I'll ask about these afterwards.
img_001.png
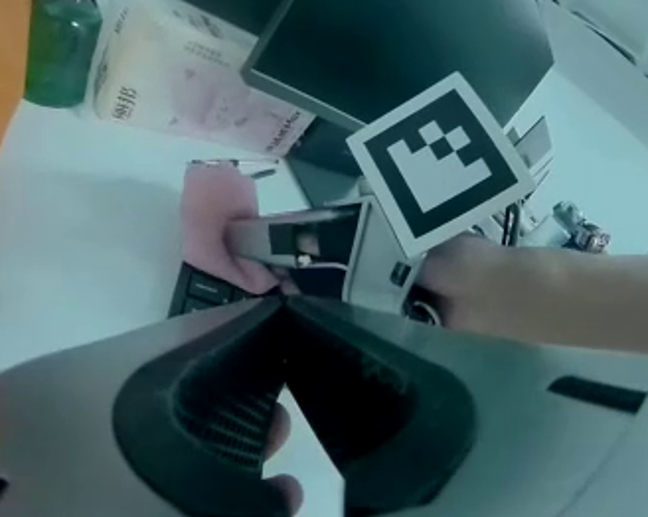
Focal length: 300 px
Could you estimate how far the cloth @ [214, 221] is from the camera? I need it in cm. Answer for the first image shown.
21.0 centimeters from the camera.
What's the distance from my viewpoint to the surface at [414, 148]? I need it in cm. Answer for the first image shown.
I'd estimate 12.5 centimeters.
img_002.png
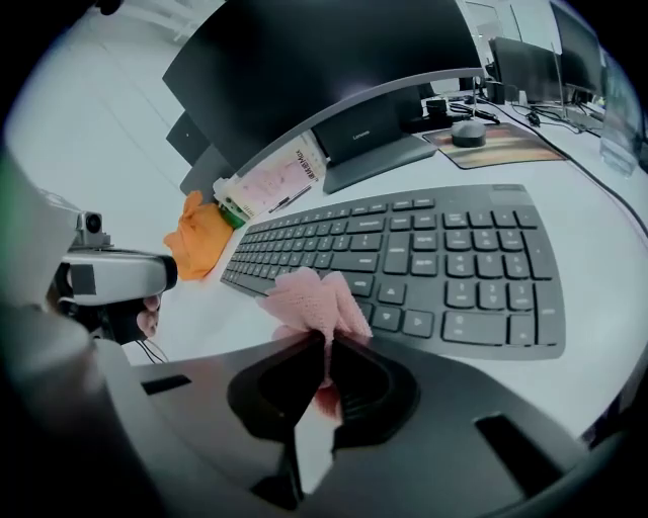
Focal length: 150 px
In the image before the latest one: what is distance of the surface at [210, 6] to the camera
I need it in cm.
Maybe 23.8 centimeters.
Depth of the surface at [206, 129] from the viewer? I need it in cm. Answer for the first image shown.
Roughly 30.8 centimeters from the viewpoint.
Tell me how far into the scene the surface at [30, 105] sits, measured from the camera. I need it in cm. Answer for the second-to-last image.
That's 17.3 centimeters.
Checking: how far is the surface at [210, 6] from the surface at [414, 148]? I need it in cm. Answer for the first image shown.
~30.7 centimeters
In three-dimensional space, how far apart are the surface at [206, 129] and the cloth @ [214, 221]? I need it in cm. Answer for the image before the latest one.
That's roughly 16.8 centimeters.
